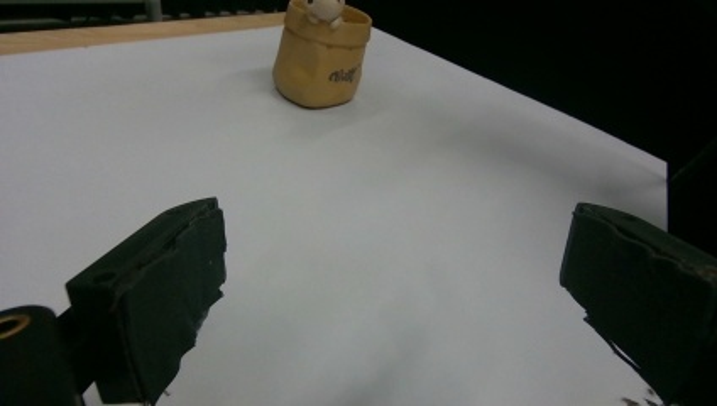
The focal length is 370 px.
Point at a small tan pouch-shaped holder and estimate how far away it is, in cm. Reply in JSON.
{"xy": [323, 58], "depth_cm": 31.2}
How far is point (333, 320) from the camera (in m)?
0.182
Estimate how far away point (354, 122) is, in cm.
34.1
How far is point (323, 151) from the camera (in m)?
0.294
